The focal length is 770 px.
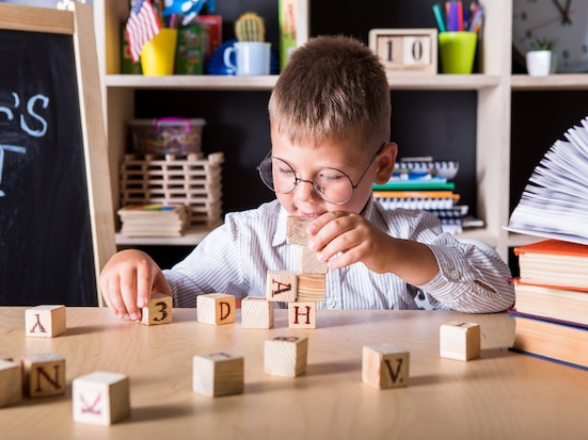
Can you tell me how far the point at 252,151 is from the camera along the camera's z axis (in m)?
2.76

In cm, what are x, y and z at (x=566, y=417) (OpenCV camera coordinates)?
(25, 18, 71)

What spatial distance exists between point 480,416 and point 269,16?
85.9 inches

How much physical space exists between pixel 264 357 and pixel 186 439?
0.22 metres

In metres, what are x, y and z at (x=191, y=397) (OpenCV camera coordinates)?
(-0.10, 0.18, 0.76)

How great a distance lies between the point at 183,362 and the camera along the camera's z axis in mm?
892

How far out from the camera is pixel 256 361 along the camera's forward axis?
90 centimetres

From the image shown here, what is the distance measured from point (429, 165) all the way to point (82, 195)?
1.17m

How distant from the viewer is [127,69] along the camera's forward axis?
2.53 m

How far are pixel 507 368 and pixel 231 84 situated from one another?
169 cm

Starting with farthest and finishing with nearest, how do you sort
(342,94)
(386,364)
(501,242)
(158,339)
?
1. (501,242)
2. (342,94)
3. (158,339)
4. (386,364)

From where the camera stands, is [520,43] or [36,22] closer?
[36,22]

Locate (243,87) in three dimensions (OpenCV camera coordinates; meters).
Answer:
(-0.16, -0.42, 2.45)

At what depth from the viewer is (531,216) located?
91 cm

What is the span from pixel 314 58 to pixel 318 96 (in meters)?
0.13

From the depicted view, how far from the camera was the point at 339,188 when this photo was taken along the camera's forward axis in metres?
1.37

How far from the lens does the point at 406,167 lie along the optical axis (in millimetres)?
2439

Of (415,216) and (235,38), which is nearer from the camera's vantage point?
(415,216)

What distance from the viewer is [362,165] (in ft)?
4.70

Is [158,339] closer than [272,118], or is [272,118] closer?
[158,339]

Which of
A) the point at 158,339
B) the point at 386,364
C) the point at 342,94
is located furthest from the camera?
the point at 342,94

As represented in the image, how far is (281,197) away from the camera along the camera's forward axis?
1380mm

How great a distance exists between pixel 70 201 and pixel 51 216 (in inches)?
2.1
